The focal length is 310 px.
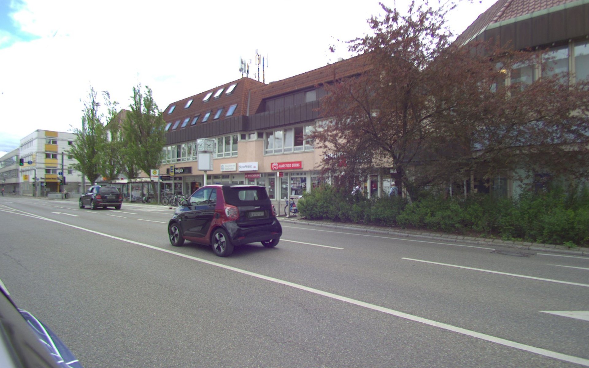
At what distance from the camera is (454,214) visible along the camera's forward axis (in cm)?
975

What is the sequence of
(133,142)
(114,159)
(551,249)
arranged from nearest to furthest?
(551,249) → (133,142) → (114,159)

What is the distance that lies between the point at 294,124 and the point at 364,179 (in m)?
14.8

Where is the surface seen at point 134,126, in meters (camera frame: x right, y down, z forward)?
(-15.94, -5.65, 31.37)

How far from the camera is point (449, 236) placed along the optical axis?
9.37m

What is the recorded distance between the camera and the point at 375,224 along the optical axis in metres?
12.0

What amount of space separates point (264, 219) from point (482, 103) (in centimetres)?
803

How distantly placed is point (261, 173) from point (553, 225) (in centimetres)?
2490

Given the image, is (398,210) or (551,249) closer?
(551,249)

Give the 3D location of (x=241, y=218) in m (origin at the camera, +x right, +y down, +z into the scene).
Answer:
(-0.91, 0.66, 5.77)

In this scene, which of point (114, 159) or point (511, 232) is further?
point (114, 159)

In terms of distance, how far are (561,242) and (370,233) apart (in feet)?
16.8

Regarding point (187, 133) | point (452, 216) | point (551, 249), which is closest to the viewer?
point (551, 249)

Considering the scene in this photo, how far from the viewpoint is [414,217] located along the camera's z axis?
10.7m

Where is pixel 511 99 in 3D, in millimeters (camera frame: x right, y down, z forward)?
(6274, -2290, 8683)

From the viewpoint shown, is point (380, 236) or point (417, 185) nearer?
point (380, 236)

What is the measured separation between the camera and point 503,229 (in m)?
9.98

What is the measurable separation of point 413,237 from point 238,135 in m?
23.7

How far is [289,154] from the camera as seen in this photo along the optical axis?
2763cm

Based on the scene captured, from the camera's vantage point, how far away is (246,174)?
102 ft

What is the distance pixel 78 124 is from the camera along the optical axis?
45816 millimetres

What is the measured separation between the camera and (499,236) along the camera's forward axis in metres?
8.65

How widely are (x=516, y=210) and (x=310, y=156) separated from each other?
1801 cm
